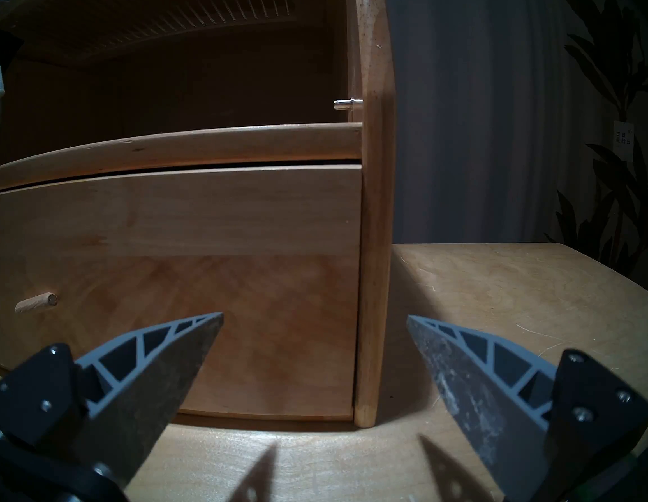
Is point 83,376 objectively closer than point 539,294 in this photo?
Yes

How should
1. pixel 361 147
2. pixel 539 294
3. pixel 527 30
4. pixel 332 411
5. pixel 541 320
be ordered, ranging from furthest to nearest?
pixel 527 30
pixel 539 294
pixel 541 320
pixel 332 411
pixel 361 147

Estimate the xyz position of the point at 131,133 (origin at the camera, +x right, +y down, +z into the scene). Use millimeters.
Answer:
(-329, -199, 410)

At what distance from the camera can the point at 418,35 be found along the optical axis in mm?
826

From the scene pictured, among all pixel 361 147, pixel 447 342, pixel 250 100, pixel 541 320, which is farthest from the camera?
pixel 250 100

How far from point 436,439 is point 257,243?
0.16 metres

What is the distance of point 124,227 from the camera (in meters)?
0.12

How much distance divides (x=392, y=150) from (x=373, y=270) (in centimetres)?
5.4

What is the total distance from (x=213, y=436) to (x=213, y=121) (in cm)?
42.9

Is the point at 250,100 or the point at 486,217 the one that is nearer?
the point at 250,100

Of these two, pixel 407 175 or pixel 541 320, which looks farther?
pixel 407 175

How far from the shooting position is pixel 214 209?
0.12m

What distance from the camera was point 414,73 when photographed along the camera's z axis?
86.4 cm

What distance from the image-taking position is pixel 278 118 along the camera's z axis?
414 millimetres

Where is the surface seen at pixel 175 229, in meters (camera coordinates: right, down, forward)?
(-0.069, -0.010, 0.121)

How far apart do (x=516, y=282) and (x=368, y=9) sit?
36.6cm

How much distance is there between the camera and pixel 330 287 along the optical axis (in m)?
0.13

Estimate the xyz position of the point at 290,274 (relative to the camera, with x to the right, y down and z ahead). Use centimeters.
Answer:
(-1.6, 1.1, 12.9)

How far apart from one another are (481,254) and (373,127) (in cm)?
41.0

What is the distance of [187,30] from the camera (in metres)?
0.28

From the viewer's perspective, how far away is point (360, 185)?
114 millimetres

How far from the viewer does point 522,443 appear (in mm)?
51

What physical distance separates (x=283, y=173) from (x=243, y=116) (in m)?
0.37
